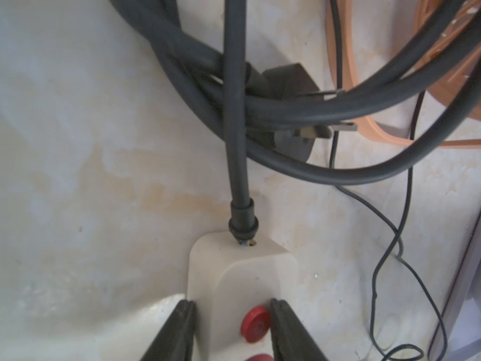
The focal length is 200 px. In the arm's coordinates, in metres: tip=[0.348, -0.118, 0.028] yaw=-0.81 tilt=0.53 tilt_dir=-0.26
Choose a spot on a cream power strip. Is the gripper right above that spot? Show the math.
Cream power strip: at (238, 282)
Spot straight below the gripper: (226, 306)
Error right in the picture ≈ 0.000 m
Error up in the picture ≈ 0.018 m
Picture right, in the arm's axes = (cos(yaw), sin(yaw)) = (cos(-0.81), sin(-0.81)) = (0.689, -0.724)
Picture up, in the arm's axes = (-sin(yaw), cos(yaw)) = (0.724, 0.689)
Move = error right × picture right + error up × picture up = 0.000 × (0.689, -0.724) + 0.018 × (0.724, 0.689) = (0.013, 0.012) m
New position = tip + move = (0.348, -0.118) + (0.013, 0.012) = (0.361, -0.106) m
Distance to move = √(0.013² + 0.012²) = 0.018 m
Lined up (within 0.02 m)? 0.018 < 0.02, so yes
